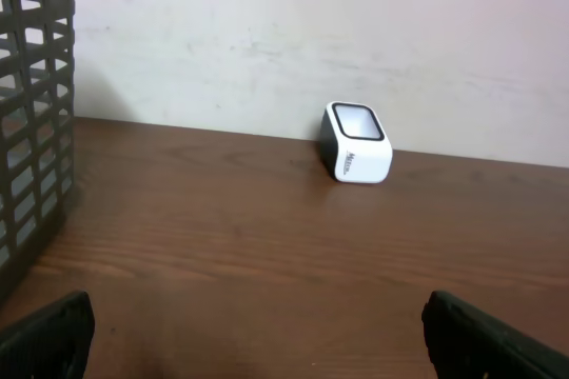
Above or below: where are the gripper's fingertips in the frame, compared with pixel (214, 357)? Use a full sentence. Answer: In the frame, the gripper's fingertips are above pixel (214, 357).
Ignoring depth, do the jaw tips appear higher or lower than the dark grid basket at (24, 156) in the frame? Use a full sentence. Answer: The jaw tips are lower in the frame.
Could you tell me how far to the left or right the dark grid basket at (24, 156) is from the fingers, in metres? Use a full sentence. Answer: I need to move sideways to line up with the dark grid basket at (24, 156), and the move is 0.160 m to the left.
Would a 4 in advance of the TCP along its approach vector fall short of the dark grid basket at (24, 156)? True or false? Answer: true
